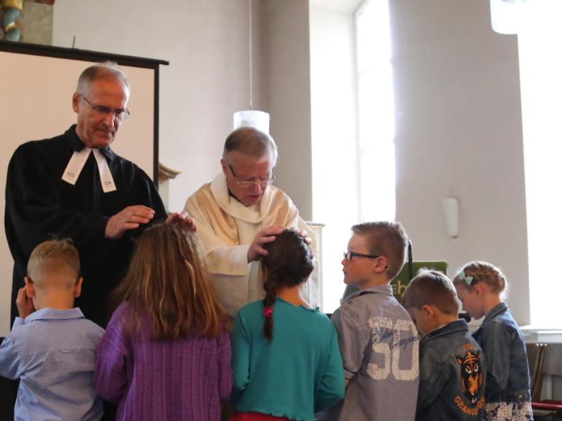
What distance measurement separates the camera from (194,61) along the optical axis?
9.91m

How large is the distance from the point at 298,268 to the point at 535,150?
15.9 ft

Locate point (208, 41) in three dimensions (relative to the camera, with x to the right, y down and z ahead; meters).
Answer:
(-0.97, -2.22, 10.13)

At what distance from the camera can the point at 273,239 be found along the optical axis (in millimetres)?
2423

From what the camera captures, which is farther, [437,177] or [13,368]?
[437,177]

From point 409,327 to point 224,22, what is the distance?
8.36m

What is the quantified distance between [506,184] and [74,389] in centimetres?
532

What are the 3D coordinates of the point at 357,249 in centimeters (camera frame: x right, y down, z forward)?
(26, 13, 264)

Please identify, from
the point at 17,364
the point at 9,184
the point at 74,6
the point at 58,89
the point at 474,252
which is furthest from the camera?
the point at 74,6

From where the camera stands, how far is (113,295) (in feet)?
7.46

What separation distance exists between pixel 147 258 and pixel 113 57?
2572 millimetres

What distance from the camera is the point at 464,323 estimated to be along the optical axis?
2.84 metres

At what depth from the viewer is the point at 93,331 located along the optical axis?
2204 millimetres

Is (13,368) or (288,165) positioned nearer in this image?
(13,368)

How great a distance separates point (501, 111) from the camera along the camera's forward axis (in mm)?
6910

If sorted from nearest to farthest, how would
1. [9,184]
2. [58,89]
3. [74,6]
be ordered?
[9,184], [58,89], [74,6]

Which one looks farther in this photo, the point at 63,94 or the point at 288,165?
the point at 288,165

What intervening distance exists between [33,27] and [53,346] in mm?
6315

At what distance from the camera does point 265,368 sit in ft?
7.53

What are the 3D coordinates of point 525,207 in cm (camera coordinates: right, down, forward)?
(198, -1, 657)

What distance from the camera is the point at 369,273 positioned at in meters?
2.64

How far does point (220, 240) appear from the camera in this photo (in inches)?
111

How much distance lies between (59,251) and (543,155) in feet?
17.7
